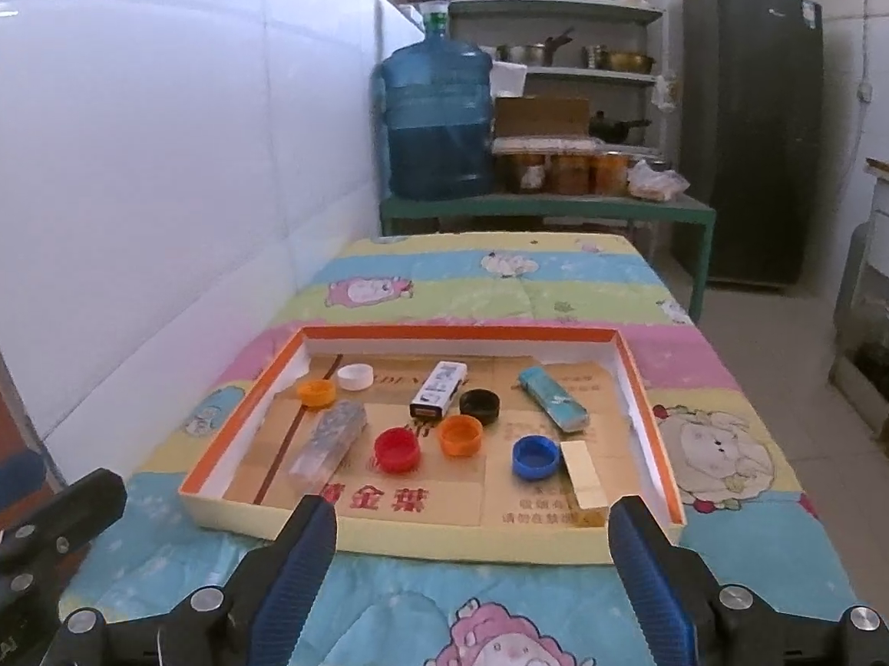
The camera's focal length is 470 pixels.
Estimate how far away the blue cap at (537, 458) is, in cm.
31.3
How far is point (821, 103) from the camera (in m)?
1.438
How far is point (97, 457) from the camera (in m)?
0.268
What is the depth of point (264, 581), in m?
0.079
